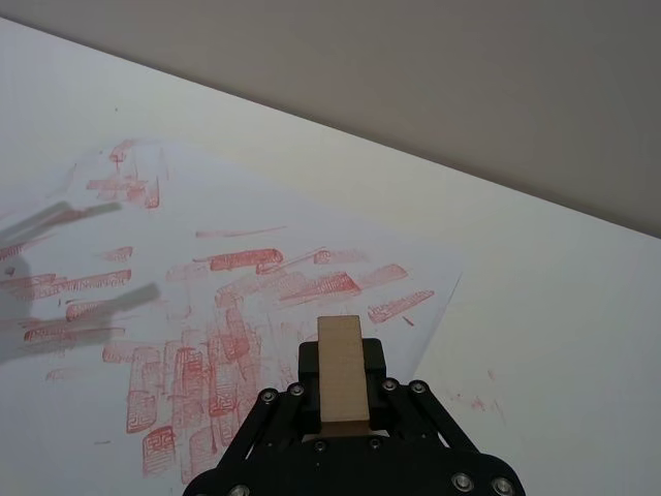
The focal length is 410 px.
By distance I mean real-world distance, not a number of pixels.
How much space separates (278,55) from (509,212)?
9.37 inches

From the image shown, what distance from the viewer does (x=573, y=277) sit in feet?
0.818

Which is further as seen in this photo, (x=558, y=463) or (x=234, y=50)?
(x=234, y=50)

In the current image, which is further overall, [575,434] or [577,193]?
[577,193]

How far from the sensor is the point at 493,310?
228 millimetres

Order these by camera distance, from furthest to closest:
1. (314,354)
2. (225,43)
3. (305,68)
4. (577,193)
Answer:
(225,43), (305,68), (577,193), (314,354)

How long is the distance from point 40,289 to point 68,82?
0.884 ft

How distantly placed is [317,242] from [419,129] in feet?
0.481

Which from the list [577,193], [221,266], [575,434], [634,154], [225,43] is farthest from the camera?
[225,43]

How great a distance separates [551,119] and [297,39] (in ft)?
0.693

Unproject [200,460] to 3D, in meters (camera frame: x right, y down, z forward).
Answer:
(-0.054, 0.086, 0.164)

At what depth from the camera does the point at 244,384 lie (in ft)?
0.616

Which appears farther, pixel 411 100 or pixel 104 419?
pixel 411 100

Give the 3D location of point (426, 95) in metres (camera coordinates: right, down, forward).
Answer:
(0.073, -0.120, 0.317)

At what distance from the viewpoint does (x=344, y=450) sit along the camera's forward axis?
0.108 metres

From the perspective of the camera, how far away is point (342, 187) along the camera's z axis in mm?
299

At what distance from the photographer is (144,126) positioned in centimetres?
34.1

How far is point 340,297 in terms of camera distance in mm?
228

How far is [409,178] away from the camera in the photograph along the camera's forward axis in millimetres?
313

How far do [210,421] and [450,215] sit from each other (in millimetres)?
200

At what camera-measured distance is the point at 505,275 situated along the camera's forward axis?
24.8cm

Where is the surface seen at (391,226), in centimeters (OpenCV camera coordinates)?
(4.0, -1.4, 27.1)

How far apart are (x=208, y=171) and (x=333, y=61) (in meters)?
0.140
